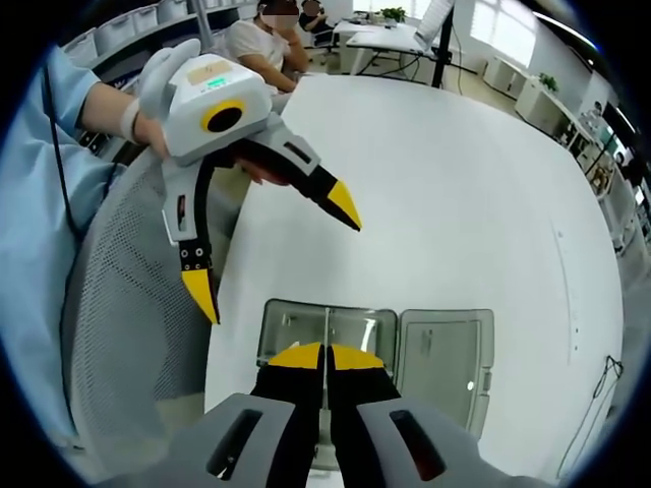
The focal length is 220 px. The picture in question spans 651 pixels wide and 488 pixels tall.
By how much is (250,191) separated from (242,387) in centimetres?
26.1

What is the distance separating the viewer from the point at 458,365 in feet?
0.532

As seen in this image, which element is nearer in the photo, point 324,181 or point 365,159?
point 324,181

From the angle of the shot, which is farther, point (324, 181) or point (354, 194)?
point (354, 194)

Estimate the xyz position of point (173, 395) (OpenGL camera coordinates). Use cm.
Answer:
(-20.5, -19.7, -18.2)

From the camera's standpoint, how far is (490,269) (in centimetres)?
22.5

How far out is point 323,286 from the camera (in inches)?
9.16

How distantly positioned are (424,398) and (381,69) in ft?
9.114

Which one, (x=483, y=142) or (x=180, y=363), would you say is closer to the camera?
(x=180, y=363)

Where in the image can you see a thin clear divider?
[326, 327]

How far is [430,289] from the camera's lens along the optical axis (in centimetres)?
22.3

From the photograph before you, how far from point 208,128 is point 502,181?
44.8 cm

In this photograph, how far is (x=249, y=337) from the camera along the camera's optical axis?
0.696 ft

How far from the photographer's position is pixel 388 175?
0.295 metres

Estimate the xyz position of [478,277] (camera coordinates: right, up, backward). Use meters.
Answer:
(0.194, -0.036, -0.223)

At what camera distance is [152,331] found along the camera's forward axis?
182mm

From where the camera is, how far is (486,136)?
34.8cm

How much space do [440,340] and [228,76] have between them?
0.858ft
